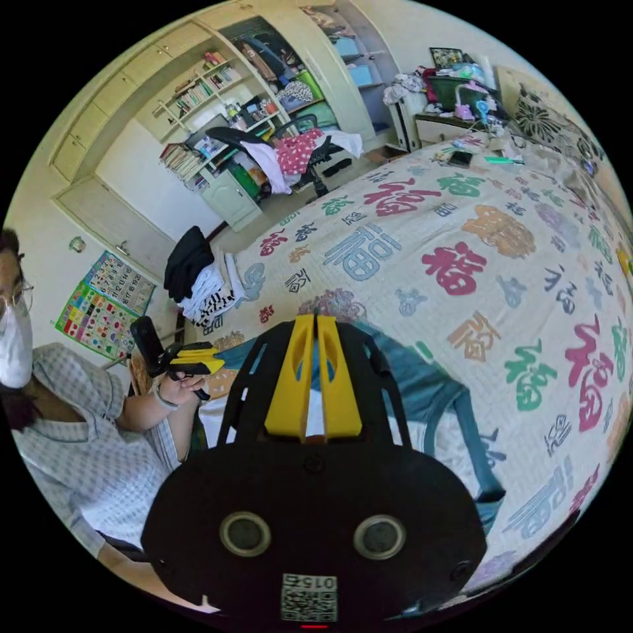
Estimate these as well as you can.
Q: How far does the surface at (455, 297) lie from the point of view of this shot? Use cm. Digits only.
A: 24.3
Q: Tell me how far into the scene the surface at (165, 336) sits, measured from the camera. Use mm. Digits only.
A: 1245
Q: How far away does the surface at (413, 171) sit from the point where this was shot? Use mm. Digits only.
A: 426
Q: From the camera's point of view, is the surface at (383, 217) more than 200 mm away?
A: yes
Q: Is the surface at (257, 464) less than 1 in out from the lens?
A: no
